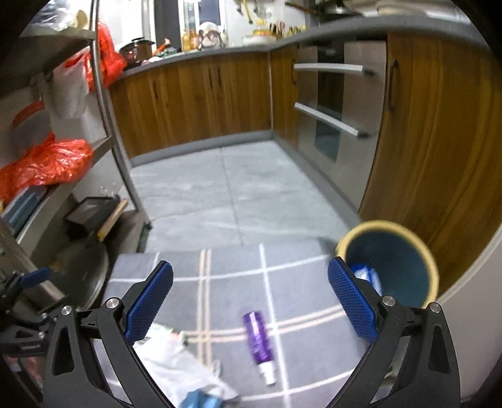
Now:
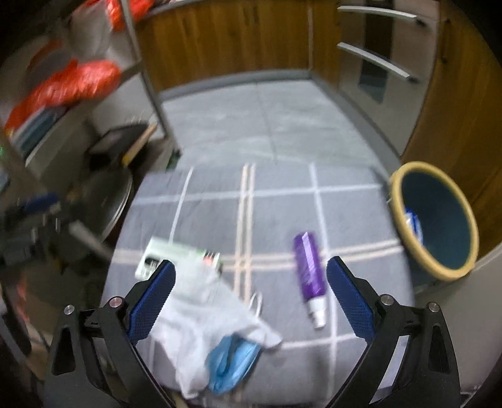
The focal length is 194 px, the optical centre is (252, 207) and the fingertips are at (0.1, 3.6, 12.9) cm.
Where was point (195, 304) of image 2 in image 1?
[167, 369]
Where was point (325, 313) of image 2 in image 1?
[274, 373]
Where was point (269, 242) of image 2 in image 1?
[225, 318]
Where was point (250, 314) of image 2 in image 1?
[211, 376]
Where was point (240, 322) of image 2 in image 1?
[202, 381]
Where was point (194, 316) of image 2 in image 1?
[168, 377]
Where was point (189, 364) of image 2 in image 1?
out of view
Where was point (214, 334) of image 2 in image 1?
[184, 390]
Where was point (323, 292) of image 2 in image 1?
[270, 358]
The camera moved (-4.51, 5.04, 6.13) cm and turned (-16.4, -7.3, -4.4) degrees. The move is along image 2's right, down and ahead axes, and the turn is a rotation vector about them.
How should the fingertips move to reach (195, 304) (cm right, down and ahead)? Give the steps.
Match in image 1: (167, 369)
Lens distortion: too large to triangulate
Depth by eye ~ 22.3 cm
Right of the camera ~ -7.5 cm
Down from the camera ~ 12.8 cm
Offset = (right, down, depth) - fingertips = (-7.5, 12.8, 22.3) - (0.1, 3.6, 12.9) = (-7.6, 9.2, 9.4) cm
Would the fingertips close on that exact spot? no
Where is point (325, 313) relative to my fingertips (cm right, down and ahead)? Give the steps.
Match in image 1: (274, 373)
Lens distortion: too large to triangulate
Depth by eye ~ 19.8 cm
Right of the camera ~ 8.9 cm
Down from the camera ~ 13.0 cm
Offset = (right, down, depth) - fingertips = (8.9, 13.0, 19.8) - (0.1, 3.6, 12.9) = (8.8, 9.4, 6.9) cm
Would the fingertips close on that exact spot? no
